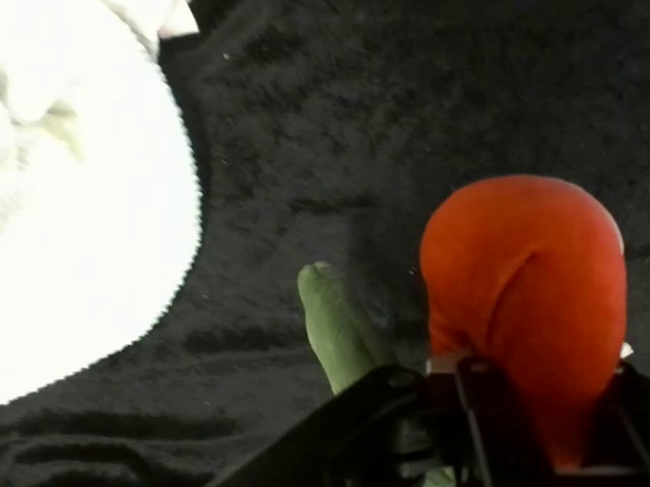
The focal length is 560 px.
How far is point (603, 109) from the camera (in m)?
0.302
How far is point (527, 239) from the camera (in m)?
0.127
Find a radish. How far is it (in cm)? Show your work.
Location: (526, 272)
Opposite edges: (428, 321), (626, 321)
Apparent size = 626 - 428 = 198 px
Real size ≈ 4.9 cm
Depth = focal length * real size / apparent size = 560 * 4.9 / 198 = 13.9 cm
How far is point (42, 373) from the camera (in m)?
0.304
